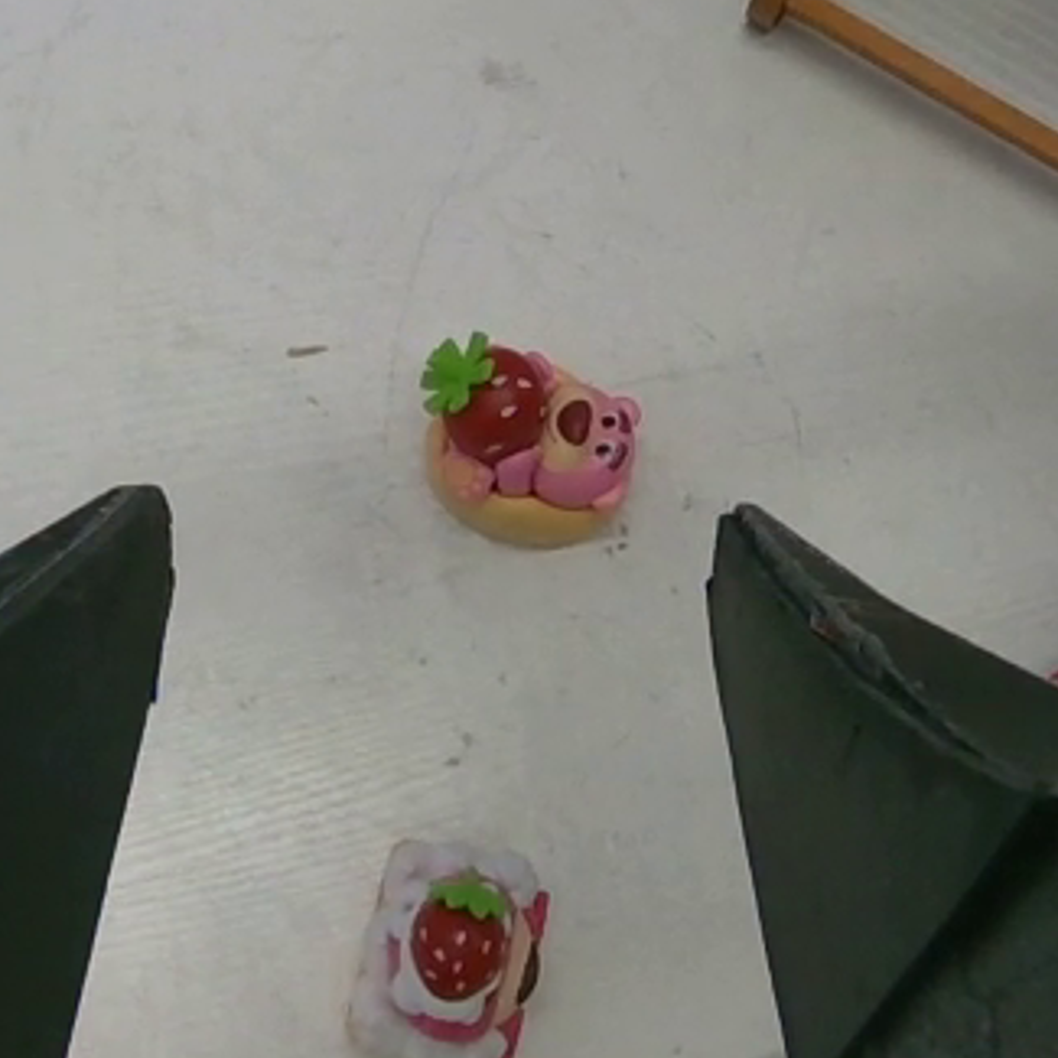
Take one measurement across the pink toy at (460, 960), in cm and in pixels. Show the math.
Physical span ≈ 4.2 cm
Edge pixels: (365, 937), (536, 979)
Span in pixels = √((536 − 365)² + (979 − 937)²) = 176 px
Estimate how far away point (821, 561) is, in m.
0.121
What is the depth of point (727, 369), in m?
0.417
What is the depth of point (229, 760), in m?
0.346
